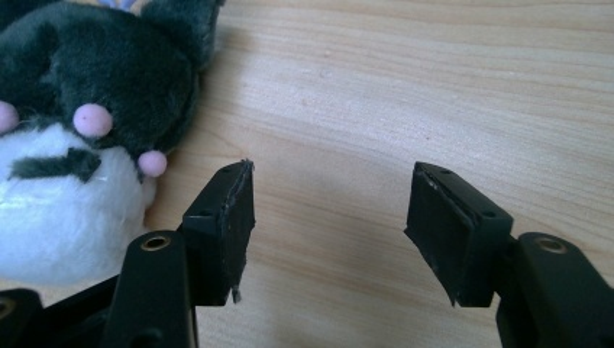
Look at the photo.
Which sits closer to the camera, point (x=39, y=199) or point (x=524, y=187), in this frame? Point (x=39, y=199).
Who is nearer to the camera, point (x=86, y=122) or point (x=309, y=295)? Point (x=86, y=122).
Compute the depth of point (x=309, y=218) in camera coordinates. 13.1 centimetres.
